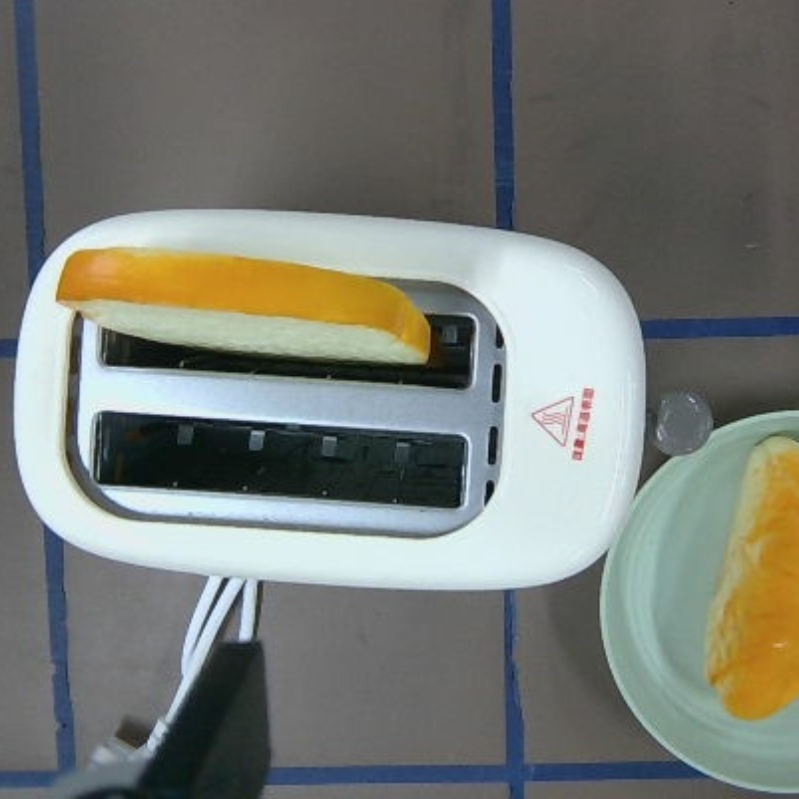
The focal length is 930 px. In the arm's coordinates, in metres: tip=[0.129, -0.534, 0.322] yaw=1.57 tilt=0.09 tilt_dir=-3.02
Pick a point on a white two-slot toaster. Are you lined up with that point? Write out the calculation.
White two-slot toaster: at (479, 469)
Going straight down, the gripper lands at: (514, 479)
Gap right in the picture ≈ -0.013 m
Gap up in the picture ≈ 0.003 m
Picture right, in the arm's axes = (cos(yaw), sin(yaw)) = (cos(1.57), sin(1.57)) = (0.001, 1.000)
Picture up, in the arm's axes = (-sin(yaw), cos(yaw)) = (-1.000, 0.001)
Move = gap right × picture right + gap up × picture up = -0.013 × (0.001, 1.000) + 0.003 × (-1.000, 0.001) = (-0.003, -0.013) m
New position = tip + move = (0.129, -0.534) + (-0.003, -0.013) = (0.126, -0.547) m
Distance to move = √((-0.003)² + (-0.013)²) = 0.013 m
Lined up (within 0.02 m)? 0.013 < 0.02, so yes
